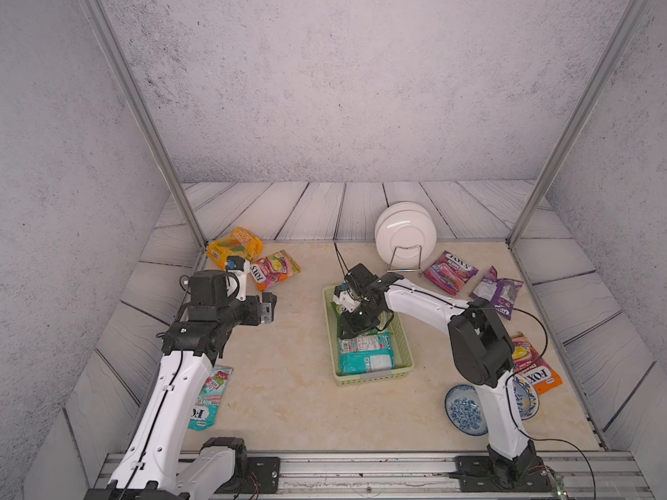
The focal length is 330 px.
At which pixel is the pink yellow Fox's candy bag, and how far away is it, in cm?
(266, 271), 112.1 cm
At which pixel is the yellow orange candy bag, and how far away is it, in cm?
(241, 243), 117.4 cm
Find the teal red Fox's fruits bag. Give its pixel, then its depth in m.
(206, 408), 0.826 m
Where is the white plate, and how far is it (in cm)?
(405, 232), 104.0 cm
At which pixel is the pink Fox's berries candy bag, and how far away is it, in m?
(449, 273), 1.110 m
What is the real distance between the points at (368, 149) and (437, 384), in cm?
70.0
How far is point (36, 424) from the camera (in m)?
0.589
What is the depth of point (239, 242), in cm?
117.4
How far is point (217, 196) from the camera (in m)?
1.118
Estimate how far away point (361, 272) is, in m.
0.808
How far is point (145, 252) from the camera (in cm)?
90.8
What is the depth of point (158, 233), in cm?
98.5
